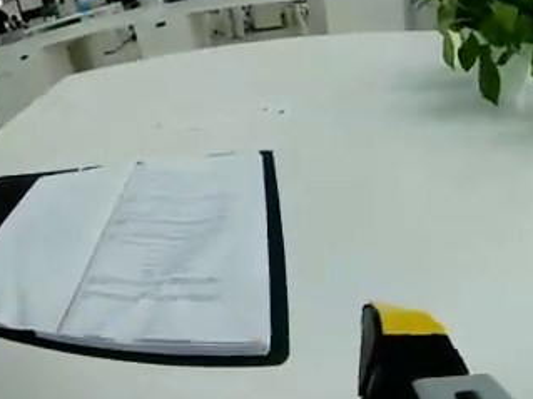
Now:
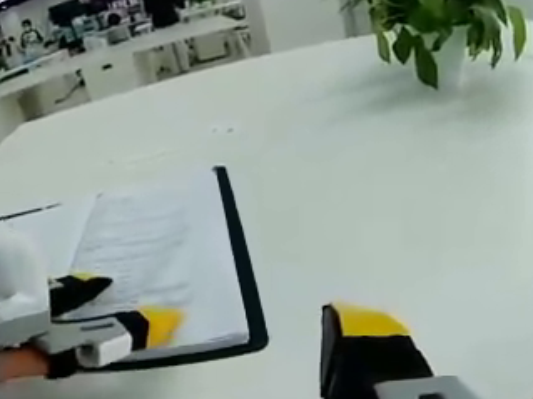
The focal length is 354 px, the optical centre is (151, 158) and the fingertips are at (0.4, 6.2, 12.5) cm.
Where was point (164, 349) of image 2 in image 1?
[182, 347]
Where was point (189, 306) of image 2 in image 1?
[215, 303]
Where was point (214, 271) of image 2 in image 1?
[246, 267]
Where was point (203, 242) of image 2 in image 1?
[239, 233]
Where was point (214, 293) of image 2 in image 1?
[242, 292]
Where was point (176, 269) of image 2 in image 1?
[208, 259]
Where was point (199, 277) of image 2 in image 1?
[230, 272]
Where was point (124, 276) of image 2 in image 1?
[152, 258]
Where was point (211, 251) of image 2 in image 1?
[246, 244]
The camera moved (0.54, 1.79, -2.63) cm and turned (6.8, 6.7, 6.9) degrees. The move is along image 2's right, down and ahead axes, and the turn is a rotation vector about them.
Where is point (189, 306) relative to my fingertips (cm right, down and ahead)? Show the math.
Same point in image 1: (215, 303)
Lens distortion: large, but it mostly cancels out here
Without the rotation = (215, 303) rotated by (-6.8, -6.7, -6.9) degrees = (196, 345)
Disparity in y = 345 - 306 = 39 px
Pixels from centre = 345 - 158 = 187 px
Depth = (focal length * move down - pixels from centre * move ahead) / disparity = (354 * 1.79 - 187 * (-2.63)) / 39 = (633.66 - (-491.81)) / 39 = 1125.47 / 39 = 28.9 cm
Right of the camera ≈ 3.4 cm
Down from the camera ≈ 13.0 cm
From the fingertips = (right, down, depth) - fingertips = (3.4, 13.0, 28.9) - (0.4, 6.2, 12.5) = (3.0, 6.8, 16.4) cm
Between the fingers? no
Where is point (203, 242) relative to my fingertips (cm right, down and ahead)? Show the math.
Same point in image 1: (239, 233)
Lens distortion: small
Without the rotation = (239, 233) rotated by (-6.8, -6.7, -6.9) degrees = (209, 267)
Disparity in y = 267 - 242 = 25 px
Pixels from centre = 267 - 158 = 109 px
Depth = (focal length * move down - pixels from centre * move ahead) / disparity = (354 * 1.79 - 109 * (-2.63)) / 25 = (633.66 - (-286.67)) / 25 = 920.33 / 25 = 36.8 cm
Right of the camera ≈ 5.6 cm
Down from the camera ≈ 9.1 cm
From the fingertips = (right, down, depth) - fingertips = (5.6, 9.1, 36.8) - (0.4, 6.2, 12.5) = (5.2, 2.9, 24.3) cm
Between the fingers? no
